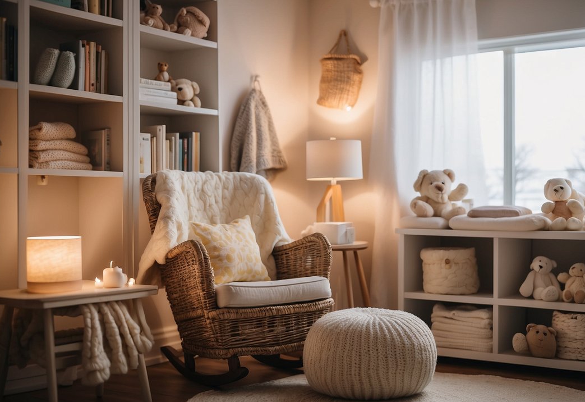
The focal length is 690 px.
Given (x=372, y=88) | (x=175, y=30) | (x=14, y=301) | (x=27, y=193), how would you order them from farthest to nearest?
(x=372, y=88)
(x=175, y=30)
(x=27, y=193)
(x=14, y=301)

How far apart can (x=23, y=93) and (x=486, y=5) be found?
2.59 metres

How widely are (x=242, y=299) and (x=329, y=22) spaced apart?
241 cm

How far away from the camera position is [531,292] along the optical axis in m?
3.38

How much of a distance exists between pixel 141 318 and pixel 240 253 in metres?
0.58

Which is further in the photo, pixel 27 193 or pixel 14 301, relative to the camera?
pixel 27 193

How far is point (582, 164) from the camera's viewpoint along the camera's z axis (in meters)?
3.74

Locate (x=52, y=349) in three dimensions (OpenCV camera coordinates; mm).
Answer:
(-855, 529, 2488)

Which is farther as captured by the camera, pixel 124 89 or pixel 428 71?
pixel 428 71

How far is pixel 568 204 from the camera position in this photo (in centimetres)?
339

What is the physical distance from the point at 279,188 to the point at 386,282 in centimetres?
89

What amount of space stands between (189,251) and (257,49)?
1.76 metres

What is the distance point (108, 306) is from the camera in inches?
105

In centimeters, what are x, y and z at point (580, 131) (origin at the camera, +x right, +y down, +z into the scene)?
(158, -38, 377)

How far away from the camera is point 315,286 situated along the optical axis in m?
3.02

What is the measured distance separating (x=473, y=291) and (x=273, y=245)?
1.06m

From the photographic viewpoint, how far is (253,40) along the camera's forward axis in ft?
13.7

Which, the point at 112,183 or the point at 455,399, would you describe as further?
the point at 112,183

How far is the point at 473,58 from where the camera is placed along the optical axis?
155 inches

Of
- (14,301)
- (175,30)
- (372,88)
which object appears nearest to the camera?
(14,301)

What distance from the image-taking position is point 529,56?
3.95 meters

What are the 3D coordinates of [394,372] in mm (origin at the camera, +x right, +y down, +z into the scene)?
(380, 642, 2585)

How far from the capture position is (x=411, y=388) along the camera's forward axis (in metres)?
2.66
